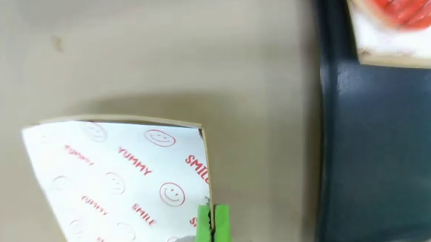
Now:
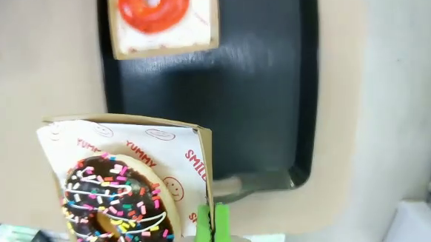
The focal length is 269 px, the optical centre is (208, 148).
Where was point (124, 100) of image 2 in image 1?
[335, 135]
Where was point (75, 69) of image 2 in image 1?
[240, 76]
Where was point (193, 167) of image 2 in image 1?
moved
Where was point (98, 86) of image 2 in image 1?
[287, 109]
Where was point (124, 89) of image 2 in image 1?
[338, 116]
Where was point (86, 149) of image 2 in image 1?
moved
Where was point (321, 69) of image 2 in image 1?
out of view
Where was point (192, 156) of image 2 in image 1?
moved
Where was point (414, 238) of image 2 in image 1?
out of view
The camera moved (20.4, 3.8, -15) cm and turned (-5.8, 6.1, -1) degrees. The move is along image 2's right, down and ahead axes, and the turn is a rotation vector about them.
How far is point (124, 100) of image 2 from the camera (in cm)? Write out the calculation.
Same point in image 1: (335, 135)
Lens distortion: too large to triangulate
Depth ≈ 36.6 cm
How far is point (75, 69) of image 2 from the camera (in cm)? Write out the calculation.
Same point in image 1: (240, 76)
Lens distortion: too large to triangulate
Depth ≈ 35.7 cm
